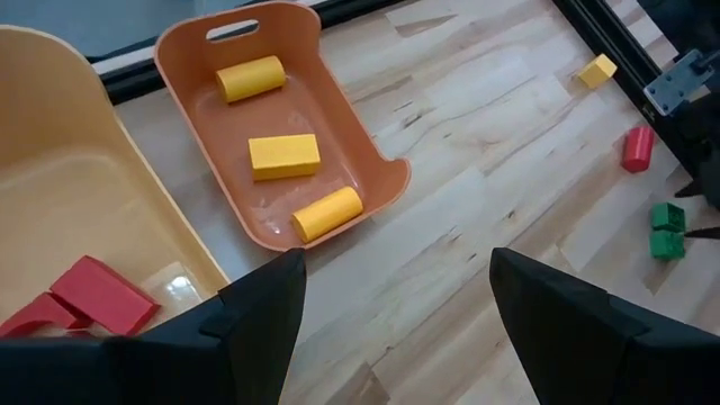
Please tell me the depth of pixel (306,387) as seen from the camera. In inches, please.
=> 11.9 inches
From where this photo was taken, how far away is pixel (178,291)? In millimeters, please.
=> 293 millimeters
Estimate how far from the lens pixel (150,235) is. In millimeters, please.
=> 299 millimeters
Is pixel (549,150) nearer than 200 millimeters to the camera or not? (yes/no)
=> No
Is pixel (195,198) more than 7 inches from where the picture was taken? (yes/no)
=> Yes
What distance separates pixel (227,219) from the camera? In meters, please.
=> 0.326 meters
